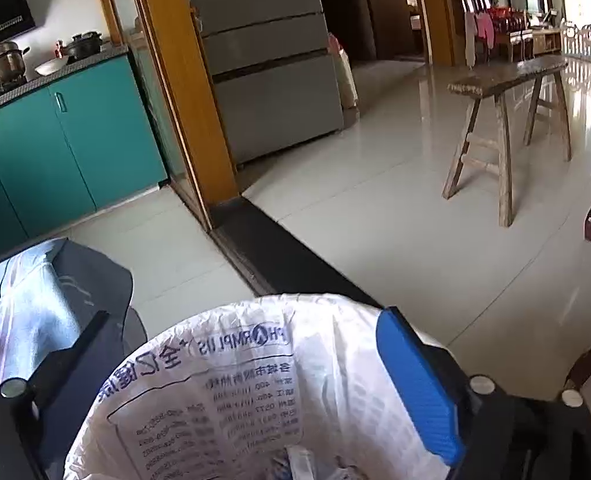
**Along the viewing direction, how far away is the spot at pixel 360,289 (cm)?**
98.1 centimetres

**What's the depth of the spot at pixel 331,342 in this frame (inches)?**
11.7 inches

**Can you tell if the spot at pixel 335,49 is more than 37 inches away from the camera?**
Yes

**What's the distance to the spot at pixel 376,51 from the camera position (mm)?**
4123 millimetres

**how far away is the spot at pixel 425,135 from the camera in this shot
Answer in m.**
1.807 metres

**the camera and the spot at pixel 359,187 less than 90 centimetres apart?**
No

